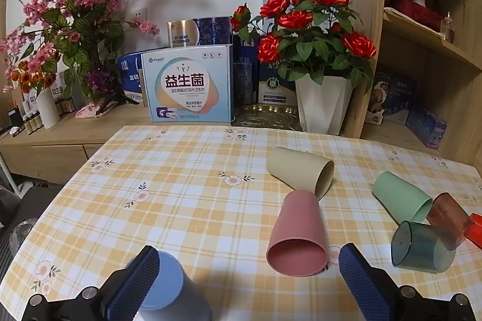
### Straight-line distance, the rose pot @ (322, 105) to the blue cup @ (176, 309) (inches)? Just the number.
21

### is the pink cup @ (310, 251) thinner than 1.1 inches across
No.

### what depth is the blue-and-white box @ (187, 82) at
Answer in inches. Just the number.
23

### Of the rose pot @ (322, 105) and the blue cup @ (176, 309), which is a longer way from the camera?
rose pot

